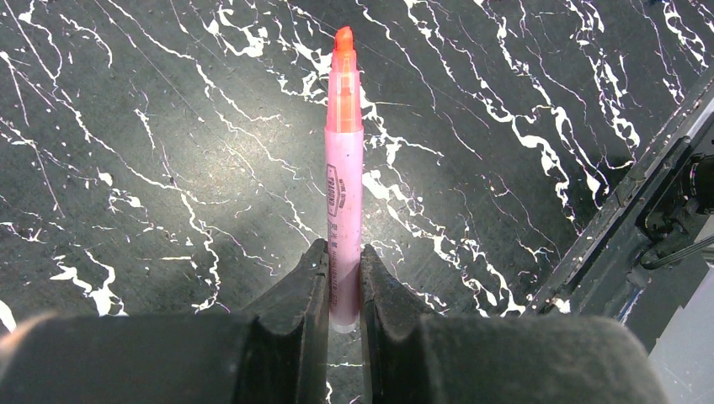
- In this image, which is closer: the spot at column 340, row 377 or the spot at column 524, row 172?
- the spot at column 340, row 377
- For the spot at column 409, row 174 and the spot at column 134, row 372, whose distance to the camera is larger?
- the spot at column 409, row 174
- So how far is the spot at column 490, row 244 from the spot at column 409, row 174? Round it.
- 4 in
- Depth to the spot at column 514, row 72, please. Round it.
- 13 in
- Less than 25 in from the camera: is that where the spot at column 490, row 244 is?
- yes
